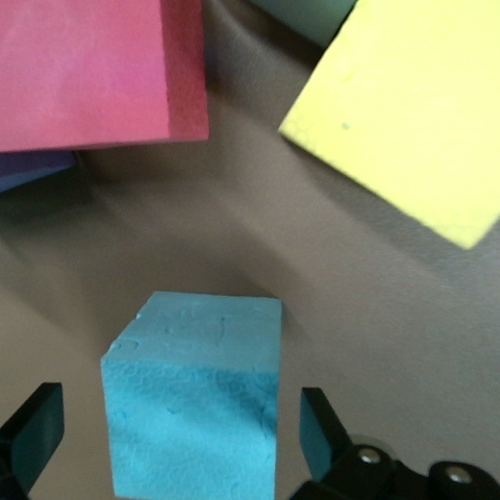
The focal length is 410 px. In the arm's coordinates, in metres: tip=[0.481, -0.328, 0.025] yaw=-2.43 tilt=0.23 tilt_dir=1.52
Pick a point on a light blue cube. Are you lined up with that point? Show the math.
Light blue cube: at (194, 406)
Going straight down, the gripper lands at: (182, 407)
Error right in the picture ≈ 0.012 m
Error up in the picture ≈ 0.023 m
Picture right, in the arm's axes = (cos(yaw), sin(yaw)) = (cos(-2.43), sin(-2.43)) = (-0.757, -0.653)
Picture up, in the arm's axes = (-sin(yaw), cos(yaw)) = (0.653, -0.757)
Move = error right · picture right + error up · picture up = 0.012 · (-0.757, -0.653) + 0.023 · (0.653, -0.757) = (0.006, -0.025) m
New position = tip + move = (0.481, -0.328) + (0.006, -0.025) = (0.487, -0.353) m
Distance to move = √(0.006² + (-0.025)²) = 0.026 m
Lined up (within 0.02 m)? 0.026 ≥ 0.02, so no
